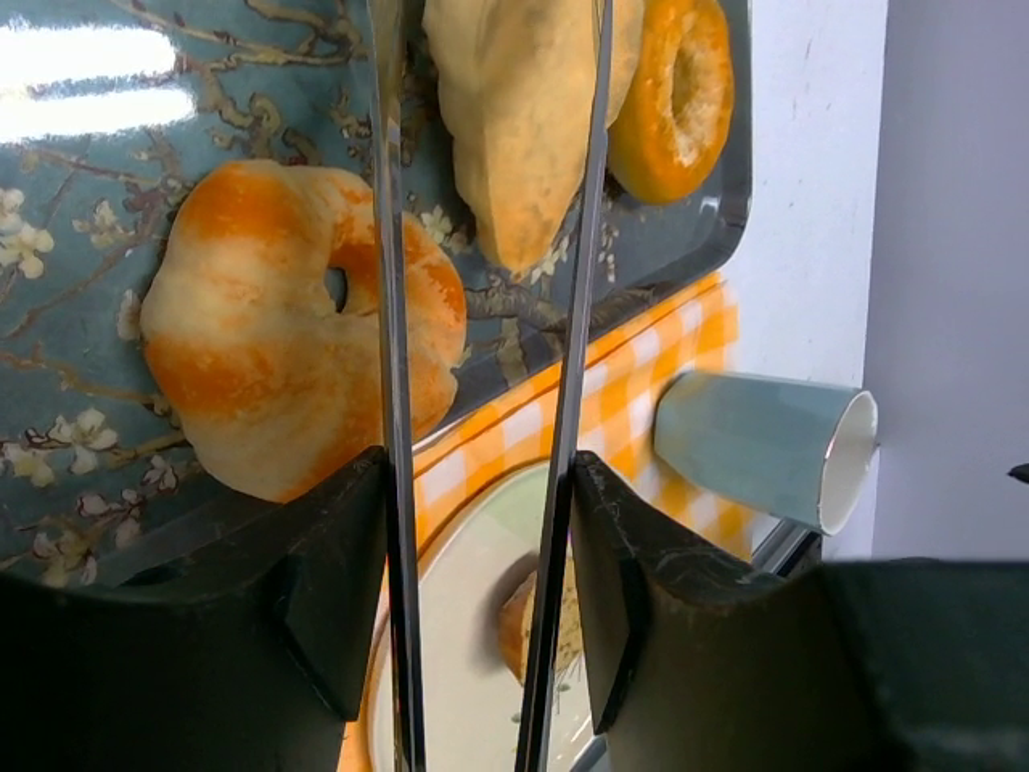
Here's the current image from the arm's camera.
Q1. Would you say the cup near (780,446) is wider than 5 inches? Reply YES or NO.
A1. NO

Q2. Check the length of the cup near (780,446).
A2. 5.0 inches

Q3. Looking at this photo, what's the depth of the cup near (780,446)?
A3. 13.2 inches

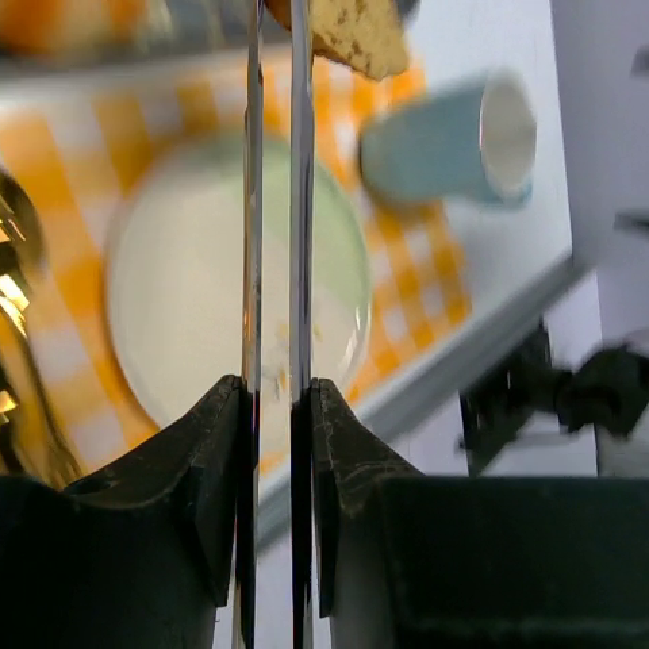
Q4. Looking at this photo, what's the depth of the cut slice near (356,33)?
A4. 8.2 inches

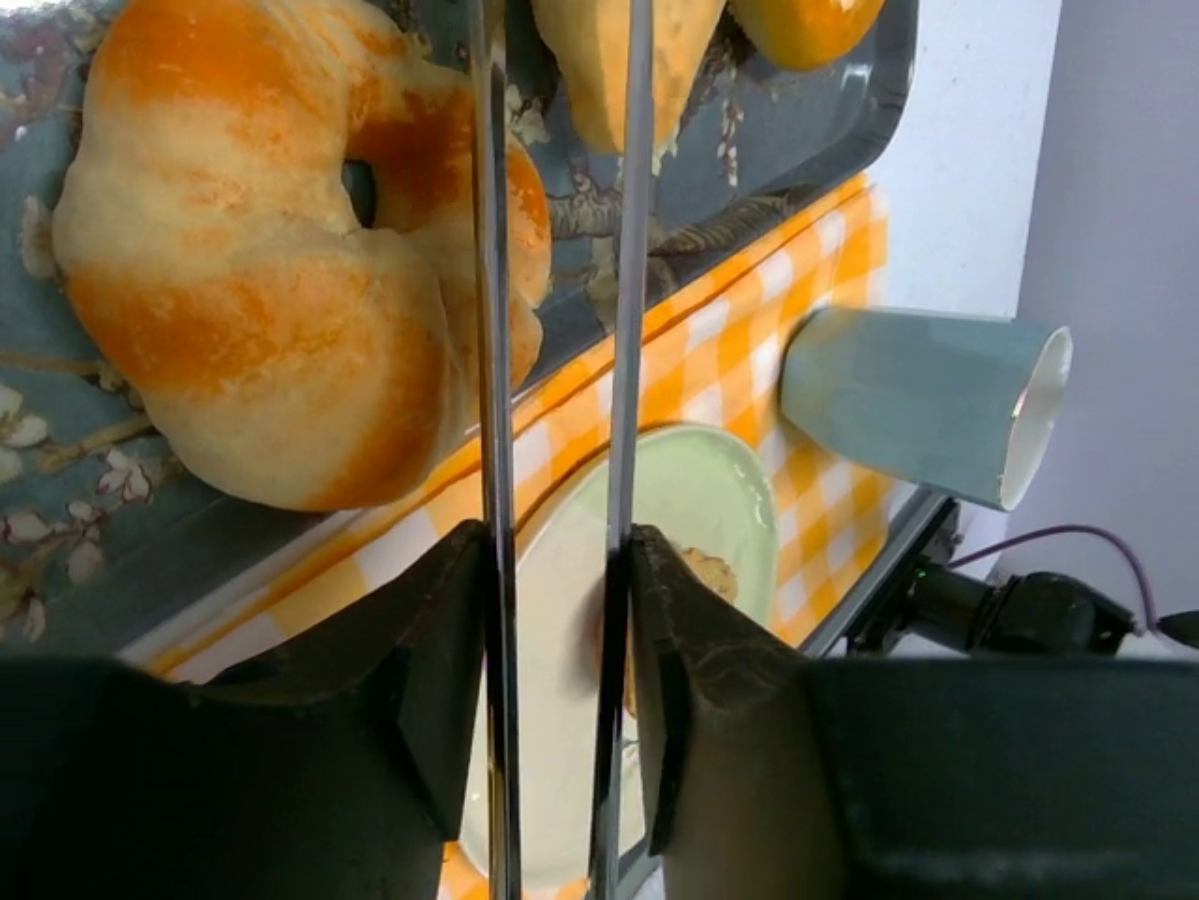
Q5. Looking at this photo, what's the depth of the cup near (939,402)?
A5. 12.1 inches

